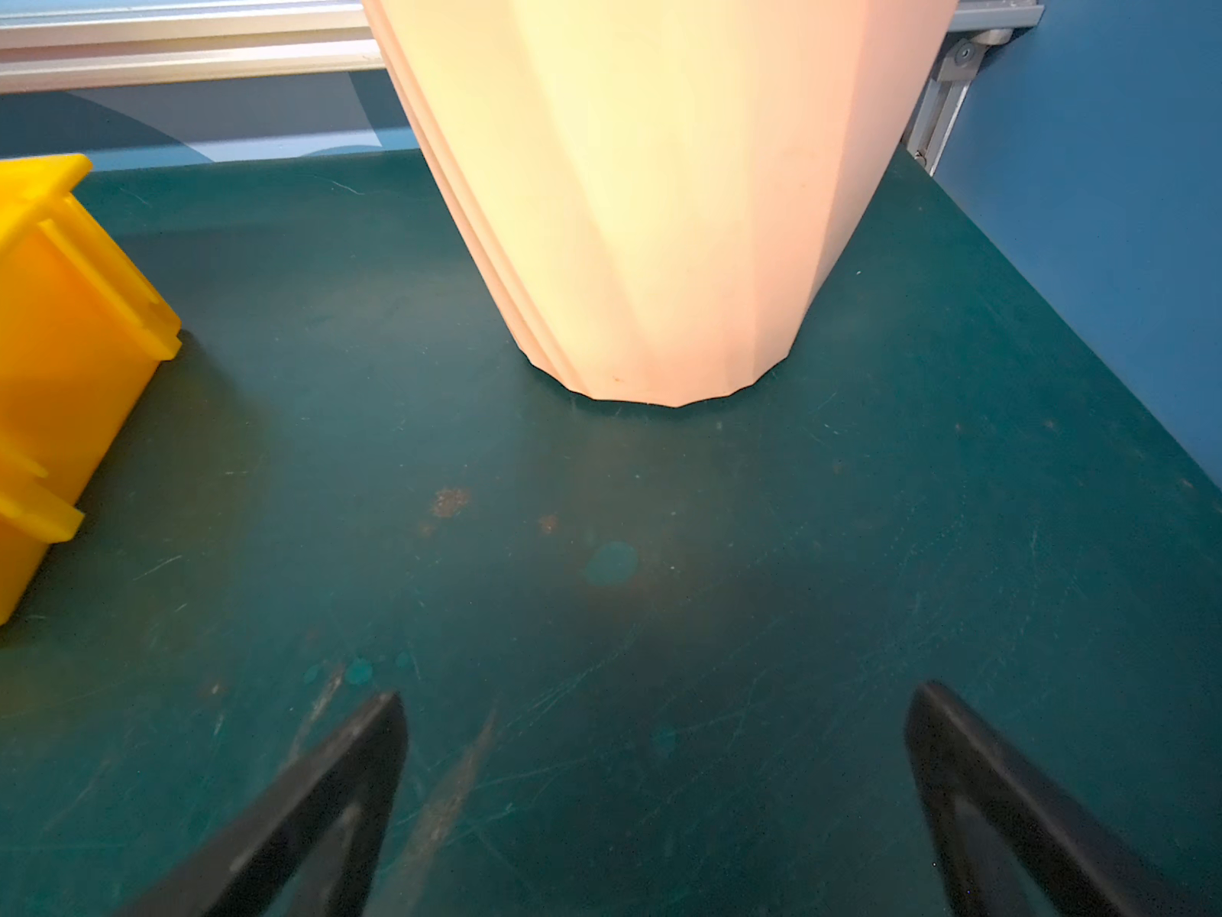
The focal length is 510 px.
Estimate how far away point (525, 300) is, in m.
0.192
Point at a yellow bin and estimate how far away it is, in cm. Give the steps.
Position in the image: (38, 326)
Edges: (42, 157), (42, 558)
Size in the image = 558 − 157 = 401 px
Actual size ≈ 14.9 cm
Depth = focal length × actual size / size in the image = 510 × 14.9 / 401 = 19.0 cm
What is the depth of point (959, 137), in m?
0.402
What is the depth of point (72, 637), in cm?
17.3
